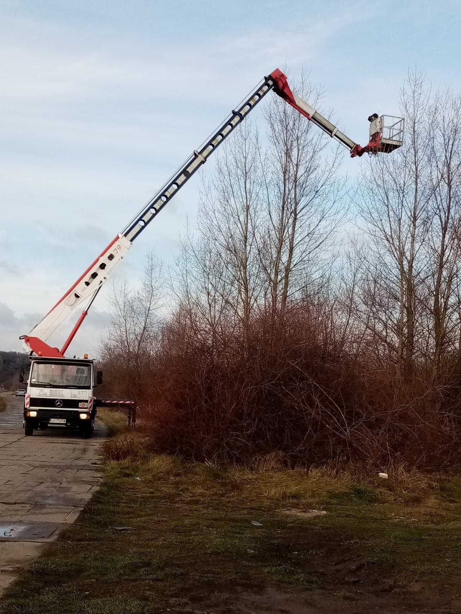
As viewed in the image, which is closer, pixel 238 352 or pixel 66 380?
pixel 238 352

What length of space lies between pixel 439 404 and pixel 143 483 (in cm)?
701

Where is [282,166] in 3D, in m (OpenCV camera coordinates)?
(1.66, -4.51, 19.36)

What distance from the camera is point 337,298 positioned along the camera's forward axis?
61.1 ft

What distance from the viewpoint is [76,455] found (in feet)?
48.8

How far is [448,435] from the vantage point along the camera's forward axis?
13453 millimetres

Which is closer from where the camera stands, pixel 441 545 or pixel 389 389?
pixel 441 545

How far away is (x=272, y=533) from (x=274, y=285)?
11.6 m

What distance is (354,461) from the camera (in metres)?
12.4

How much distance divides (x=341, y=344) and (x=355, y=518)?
17.7ft

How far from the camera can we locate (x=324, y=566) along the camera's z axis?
630 cm

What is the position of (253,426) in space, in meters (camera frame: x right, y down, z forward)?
(0.50, 2.56, 12.91)

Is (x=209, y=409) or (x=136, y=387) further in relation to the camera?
(x=136, y=387)

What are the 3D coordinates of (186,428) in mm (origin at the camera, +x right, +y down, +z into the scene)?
(-987, 2699, 13438)

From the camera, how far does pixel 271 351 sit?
13367 mm

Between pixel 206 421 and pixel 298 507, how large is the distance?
12.7 ft

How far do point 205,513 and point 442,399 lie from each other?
7499 millimetres

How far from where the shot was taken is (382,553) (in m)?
6.82

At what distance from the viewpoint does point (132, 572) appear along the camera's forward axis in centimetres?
563

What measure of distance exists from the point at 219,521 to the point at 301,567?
2.40 meters

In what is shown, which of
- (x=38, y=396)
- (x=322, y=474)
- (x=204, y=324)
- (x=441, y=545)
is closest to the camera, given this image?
(x=441, y=545)

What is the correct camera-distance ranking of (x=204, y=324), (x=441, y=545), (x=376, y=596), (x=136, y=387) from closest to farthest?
(x=376, y=596), (x=441, y=545), (x=204, y=324), (x=136, y=387)

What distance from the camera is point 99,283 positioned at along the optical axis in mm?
17859
